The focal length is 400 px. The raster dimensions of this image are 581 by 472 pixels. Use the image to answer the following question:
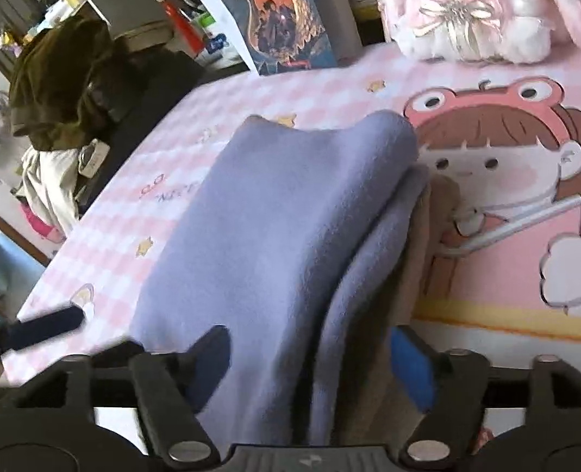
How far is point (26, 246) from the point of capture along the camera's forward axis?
2402 millimetres

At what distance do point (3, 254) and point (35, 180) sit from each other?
3.17 m

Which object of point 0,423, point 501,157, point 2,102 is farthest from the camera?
point 2,102

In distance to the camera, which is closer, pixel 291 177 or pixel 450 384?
pixel 450 384

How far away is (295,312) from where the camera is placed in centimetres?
18.0

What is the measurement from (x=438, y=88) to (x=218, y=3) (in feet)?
1.20

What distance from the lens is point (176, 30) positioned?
2.512 ft

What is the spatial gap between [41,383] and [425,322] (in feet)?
0.60

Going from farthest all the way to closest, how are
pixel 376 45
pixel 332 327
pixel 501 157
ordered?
pixel 376 45, pixel 501 157, pixel 332 327

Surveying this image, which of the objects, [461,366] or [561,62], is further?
[561,62]

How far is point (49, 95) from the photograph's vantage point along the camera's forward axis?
24.55 inches

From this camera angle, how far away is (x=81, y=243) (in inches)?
21.34

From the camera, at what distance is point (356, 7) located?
0.45 meters

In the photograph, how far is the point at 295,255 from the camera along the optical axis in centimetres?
19.5

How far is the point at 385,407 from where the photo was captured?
0.19 m

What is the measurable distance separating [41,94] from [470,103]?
0.70 m

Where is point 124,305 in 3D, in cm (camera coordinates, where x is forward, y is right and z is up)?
(37.4, -16.4, -6.8)

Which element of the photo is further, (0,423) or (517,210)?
(517,210)

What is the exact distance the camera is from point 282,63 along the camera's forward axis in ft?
1.69

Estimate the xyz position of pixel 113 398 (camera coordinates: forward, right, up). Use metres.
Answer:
(0.083, -0.041, -0.037)

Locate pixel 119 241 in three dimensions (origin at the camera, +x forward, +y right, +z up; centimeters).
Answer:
(46.9, -21.0, -0.7)

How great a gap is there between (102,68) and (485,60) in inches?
25.73

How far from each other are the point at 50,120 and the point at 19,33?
1.45 metres
